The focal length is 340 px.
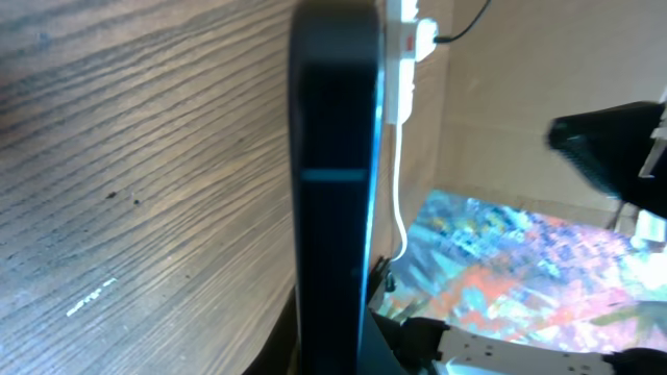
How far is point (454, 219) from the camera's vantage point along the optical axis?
105.9cm

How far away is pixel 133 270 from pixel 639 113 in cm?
33.4

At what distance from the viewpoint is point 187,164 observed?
0.758 ft

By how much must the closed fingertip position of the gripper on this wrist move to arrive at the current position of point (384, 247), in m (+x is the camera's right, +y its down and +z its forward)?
(0.100, 0.085, 0.585)

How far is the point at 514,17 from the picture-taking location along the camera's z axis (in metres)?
0.725

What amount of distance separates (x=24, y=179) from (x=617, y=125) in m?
0.330

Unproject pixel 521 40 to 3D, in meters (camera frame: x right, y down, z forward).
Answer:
(0.411, -0.325, 0.737)

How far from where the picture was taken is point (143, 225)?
0.696ft

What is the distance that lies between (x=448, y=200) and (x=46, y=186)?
3.291 feet

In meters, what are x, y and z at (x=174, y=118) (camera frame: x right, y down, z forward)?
(-0.102, -0.045, 0.215)

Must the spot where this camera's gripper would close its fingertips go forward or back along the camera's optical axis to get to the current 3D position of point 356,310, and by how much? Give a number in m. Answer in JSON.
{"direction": "back", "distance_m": 0.037}

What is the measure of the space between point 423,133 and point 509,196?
35.0 cm

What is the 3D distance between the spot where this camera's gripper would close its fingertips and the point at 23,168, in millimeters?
159

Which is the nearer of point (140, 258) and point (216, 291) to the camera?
point (140, 258)

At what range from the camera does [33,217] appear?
0.161 m

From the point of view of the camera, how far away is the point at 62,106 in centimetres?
16.1

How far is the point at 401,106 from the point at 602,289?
871 mm

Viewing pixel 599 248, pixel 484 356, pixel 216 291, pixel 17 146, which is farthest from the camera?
pixel 599 248

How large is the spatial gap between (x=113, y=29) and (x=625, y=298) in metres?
1.238

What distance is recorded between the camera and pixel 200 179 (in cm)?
24.5

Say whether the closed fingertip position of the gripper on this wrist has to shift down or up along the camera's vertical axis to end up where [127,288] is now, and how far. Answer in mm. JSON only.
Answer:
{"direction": "down", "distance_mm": 29}

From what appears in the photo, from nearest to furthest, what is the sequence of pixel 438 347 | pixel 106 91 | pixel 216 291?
pixel 106 91, pixel 216 291, pixel 438 347

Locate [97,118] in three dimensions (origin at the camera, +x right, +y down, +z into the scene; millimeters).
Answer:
(-124, -37, 176)

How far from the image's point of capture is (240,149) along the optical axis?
273mm

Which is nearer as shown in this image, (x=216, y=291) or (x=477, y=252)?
(x=216, y=291)

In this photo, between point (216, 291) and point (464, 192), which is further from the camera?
point (464, 192)

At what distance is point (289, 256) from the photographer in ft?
1.226
